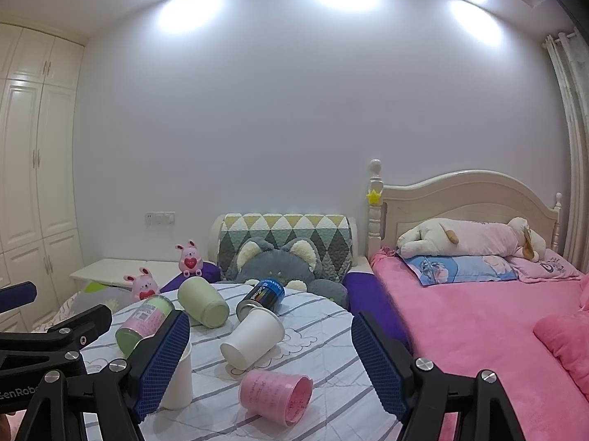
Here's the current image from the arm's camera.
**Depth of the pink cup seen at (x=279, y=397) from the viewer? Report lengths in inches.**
9.0in

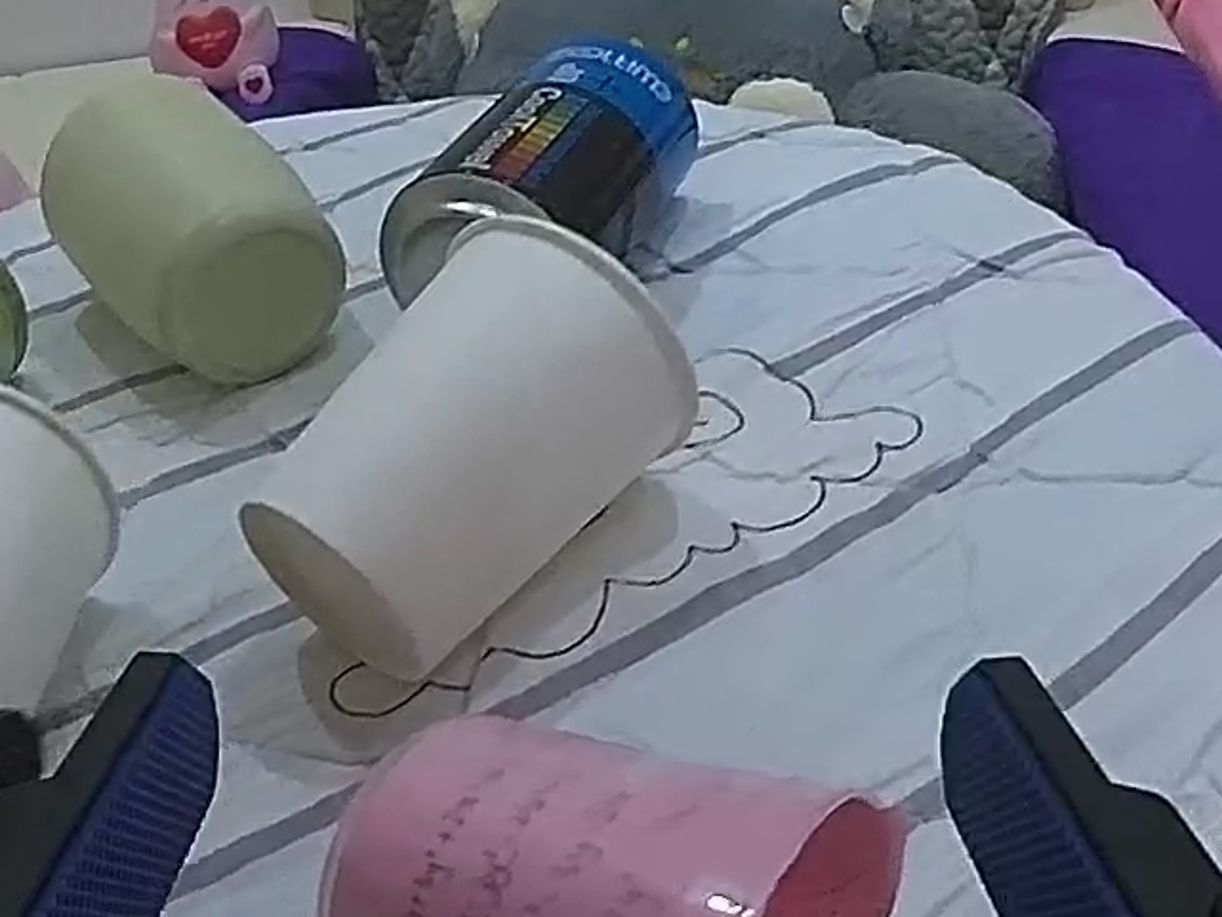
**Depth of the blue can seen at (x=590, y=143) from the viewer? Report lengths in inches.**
12.9in

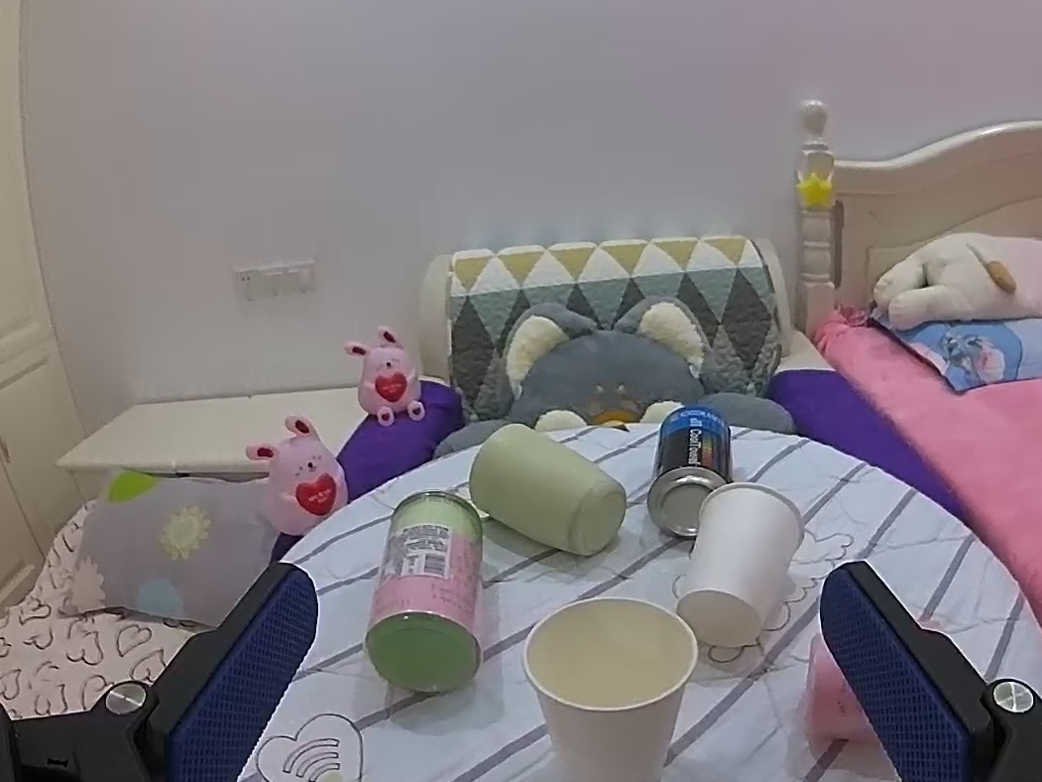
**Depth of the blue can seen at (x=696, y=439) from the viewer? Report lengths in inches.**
17.7in

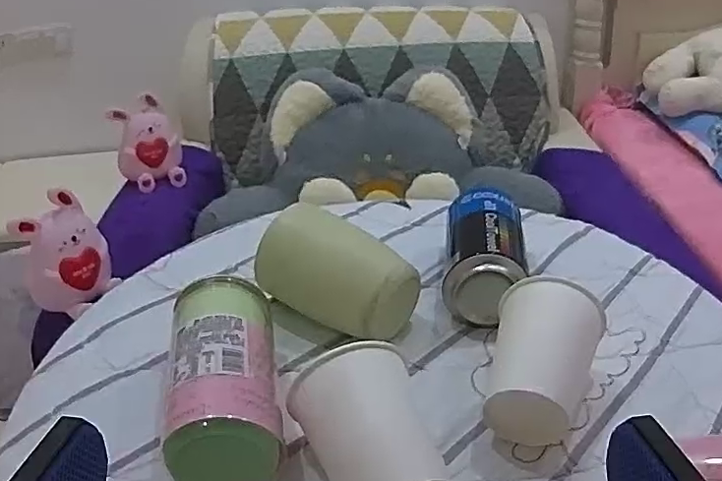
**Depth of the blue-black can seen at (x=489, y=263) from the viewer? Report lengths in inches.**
15.9in

